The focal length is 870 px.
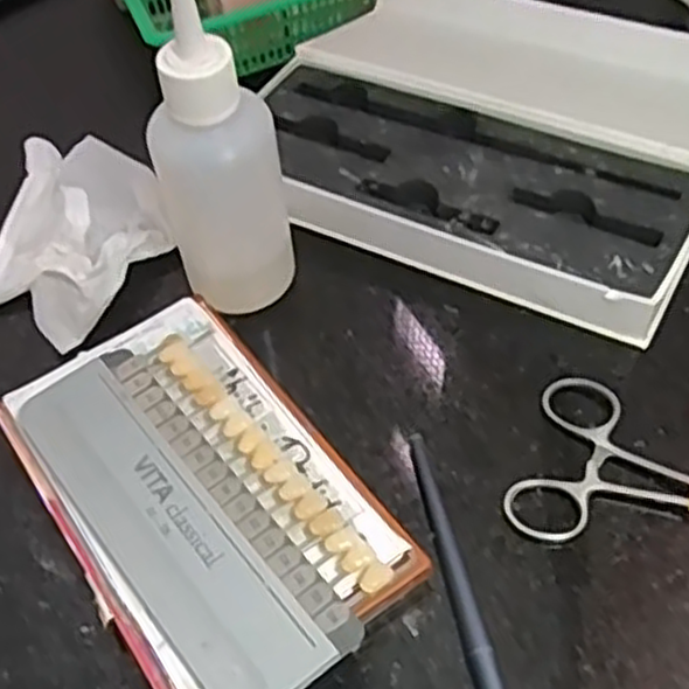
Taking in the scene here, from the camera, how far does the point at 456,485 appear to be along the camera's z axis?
0.319 metres

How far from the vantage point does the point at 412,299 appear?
37.7 centimetres

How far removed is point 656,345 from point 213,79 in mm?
200

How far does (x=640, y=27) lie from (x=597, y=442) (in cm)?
24.0

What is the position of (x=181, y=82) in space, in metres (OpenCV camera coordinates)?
(-0.055, -0.087, 0.295)

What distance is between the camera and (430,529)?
308mm

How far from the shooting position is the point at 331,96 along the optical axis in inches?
16.92

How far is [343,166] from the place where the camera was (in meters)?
0.396

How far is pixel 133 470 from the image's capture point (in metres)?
0.299

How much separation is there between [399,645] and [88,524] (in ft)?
0.373

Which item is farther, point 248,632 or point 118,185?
point 118,185

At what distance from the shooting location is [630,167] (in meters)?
0.389

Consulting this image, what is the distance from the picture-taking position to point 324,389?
0.349 m

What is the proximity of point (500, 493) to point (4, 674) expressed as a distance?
184 millimetres

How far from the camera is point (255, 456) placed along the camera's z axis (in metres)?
0.298

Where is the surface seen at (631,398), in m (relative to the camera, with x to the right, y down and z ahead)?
(0.110, 0.021, 0.336)

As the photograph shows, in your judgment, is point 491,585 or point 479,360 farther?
point 479,360

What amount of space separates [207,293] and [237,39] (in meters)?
0.257

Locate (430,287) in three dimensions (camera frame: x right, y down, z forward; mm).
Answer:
(37, -24, 380)

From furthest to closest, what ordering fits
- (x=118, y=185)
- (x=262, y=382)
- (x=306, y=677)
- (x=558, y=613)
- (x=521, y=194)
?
1. (x=118, y=185)
2. (x=521, y=194)
3. (x=262, y=382)
4. (x=558, y=613)
5. (x=306, y=677)

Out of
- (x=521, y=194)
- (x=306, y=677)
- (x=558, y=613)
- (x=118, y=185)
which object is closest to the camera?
(x=306, y=677)

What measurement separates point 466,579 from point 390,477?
0.050m
